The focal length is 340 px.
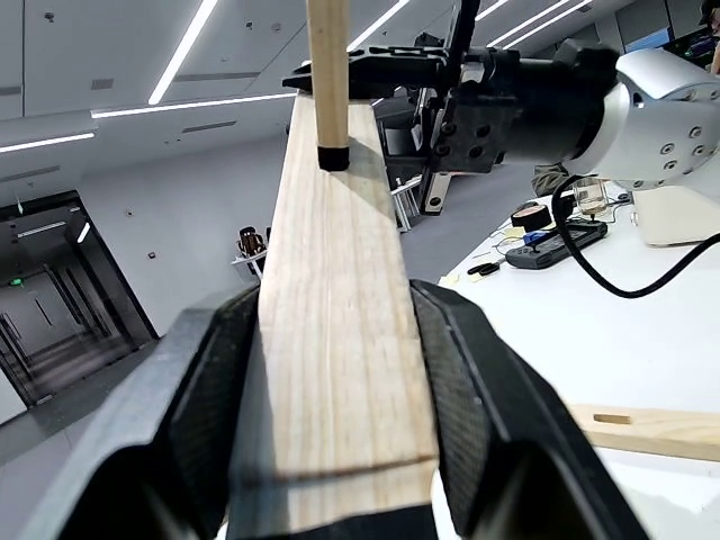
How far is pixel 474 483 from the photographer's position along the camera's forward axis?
0.06m

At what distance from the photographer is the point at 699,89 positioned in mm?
188

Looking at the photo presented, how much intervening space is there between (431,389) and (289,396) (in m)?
0.03

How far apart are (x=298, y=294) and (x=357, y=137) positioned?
83 mm

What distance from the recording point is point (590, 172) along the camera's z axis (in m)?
0.22

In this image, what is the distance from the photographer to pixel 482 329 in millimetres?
65

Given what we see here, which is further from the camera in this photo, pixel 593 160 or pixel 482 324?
pixel 593 160

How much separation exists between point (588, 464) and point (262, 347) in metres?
0.06

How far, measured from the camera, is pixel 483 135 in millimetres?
192

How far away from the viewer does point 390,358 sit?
78 mm

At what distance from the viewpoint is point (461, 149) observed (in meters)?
0.19

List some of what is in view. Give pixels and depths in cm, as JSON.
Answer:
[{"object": "thin wooden stick", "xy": [327, 66], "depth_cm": 10.2}]

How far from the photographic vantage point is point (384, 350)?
0.08m

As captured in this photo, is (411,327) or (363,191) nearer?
(411,327)

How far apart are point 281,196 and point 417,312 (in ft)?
0.21

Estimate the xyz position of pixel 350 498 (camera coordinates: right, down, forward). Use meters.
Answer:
(-0.001, 0.040, 0.062)

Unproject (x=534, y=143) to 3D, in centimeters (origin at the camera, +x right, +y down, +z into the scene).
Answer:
(10.9, -8.3, 20.7)

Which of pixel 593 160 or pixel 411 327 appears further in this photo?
pixel 593 160
